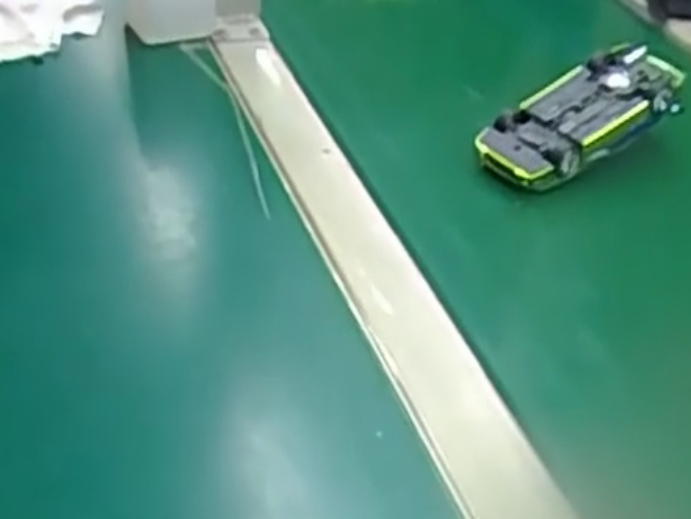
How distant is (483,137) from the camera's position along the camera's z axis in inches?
24.01

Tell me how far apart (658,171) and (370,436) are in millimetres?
305

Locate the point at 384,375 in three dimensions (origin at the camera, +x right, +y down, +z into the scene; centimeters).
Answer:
(1.7, 4.9, 45.5)

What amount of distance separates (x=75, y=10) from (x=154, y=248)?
0.267 metres

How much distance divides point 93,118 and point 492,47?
46.8 centimetres

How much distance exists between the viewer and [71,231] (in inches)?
22.51

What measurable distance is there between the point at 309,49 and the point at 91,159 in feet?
1.454

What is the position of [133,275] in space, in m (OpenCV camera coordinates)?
(-0.109, 0.008, 0.543)

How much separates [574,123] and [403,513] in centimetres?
29.6

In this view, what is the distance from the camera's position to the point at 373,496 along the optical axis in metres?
0.415

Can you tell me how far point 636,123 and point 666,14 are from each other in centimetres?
23.4

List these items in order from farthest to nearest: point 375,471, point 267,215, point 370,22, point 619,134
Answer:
point 370,22 > point 619,134 > point 267,215 > point 375,471

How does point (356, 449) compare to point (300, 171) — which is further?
point (300, 171)

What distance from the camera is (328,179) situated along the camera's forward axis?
604 mm

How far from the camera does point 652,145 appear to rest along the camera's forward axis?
0.638 meters

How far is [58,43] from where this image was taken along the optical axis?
70.5 centimetres

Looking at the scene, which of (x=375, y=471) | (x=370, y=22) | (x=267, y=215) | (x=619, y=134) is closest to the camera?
(x=375, y=471)

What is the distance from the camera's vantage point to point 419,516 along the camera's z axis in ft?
1.324

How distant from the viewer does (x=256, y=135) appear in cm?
62.7

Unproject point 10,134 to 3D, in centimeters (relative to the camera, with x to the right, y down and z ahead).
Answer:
(-20.5, -7.6, 63.6)

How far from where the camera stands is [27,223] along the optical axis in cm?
57.6

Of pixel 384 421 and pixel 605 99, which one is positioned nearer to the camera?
pixel 384 421

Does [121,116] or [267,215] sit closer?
[267,215]
